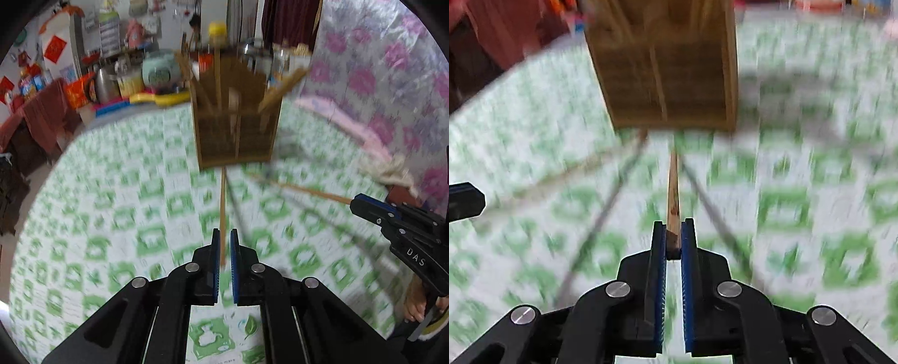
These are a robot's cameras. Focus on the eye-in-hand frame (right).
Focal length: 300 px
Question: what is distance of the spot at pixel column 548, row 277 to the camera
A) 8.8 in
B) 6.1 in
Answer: A

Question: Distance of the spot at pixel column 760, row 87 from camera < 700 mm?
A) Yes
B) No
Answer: A

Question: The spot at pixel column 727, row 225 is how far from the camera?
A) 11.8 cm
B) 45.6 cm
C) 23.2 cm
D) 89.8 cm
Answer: C

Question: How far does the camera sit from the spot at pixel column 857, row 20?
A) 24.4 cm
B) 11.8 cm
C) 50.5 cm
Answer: C

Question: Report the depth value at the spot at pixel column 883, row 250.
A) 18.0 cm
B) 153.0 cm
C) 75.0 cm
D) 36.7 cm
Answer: A

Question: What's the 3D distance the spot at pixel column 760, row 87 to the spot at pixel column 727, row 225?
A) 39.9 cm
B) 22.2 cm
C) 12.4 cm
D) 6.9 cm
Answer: B

